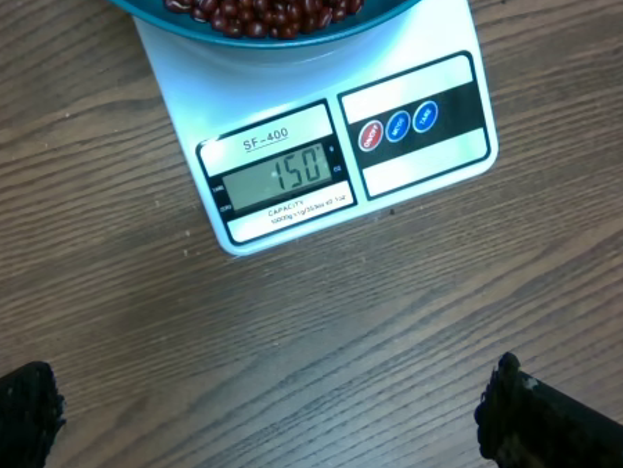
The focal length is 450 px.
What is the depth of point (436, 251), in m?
0.254
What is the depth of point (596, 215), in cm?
25.4
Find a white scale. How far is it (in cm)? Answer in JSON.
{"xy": [338, 126], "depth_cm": 22.2}
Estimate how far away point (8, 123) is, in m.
0.235
